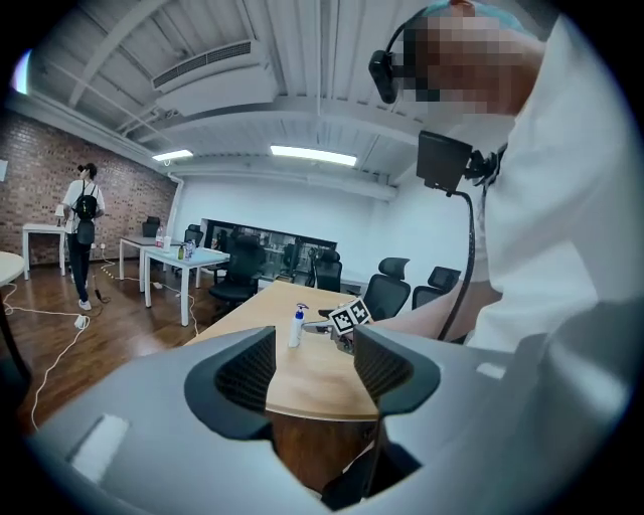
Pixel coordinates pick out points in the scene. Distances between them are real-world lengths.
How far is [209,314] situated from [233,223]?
188.2cm

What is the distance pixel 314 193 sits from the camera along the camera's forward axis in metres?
2.740

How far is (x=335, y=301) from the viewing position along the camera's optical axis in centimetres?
109.6

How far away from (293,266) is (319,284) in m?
1.302

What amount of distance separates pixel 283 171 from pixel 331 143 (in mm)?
889

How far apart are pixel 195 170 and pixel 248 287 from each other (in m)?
2.574

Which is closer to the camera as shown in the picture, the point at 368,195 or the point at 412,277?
the point at 412,277

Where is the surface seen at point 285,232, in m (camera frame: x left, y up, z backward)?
(0.672, 0.448, -2.846)

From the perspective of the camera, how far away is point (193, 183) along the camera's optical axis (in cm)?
270.4

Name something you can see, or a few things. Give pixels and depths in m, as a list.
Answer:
- distant bottle (295,327): 0.472 m

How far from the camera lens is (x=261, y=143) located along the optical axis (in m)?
2.052

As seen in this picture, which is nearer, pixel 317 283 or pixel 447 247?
pixel 447 247

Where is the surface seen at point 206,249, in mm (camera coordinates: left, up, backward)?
(1703, 94, -1975)

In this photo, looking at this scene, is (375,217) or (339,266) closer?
(339,266)

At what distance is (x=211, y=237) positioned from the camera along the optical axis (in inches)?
114.66

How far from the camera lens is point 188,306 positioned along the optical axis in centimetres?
159.6

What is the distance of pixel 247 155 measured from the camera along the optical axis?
2437 mm

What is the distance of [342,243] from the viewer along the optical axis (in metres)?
2.831
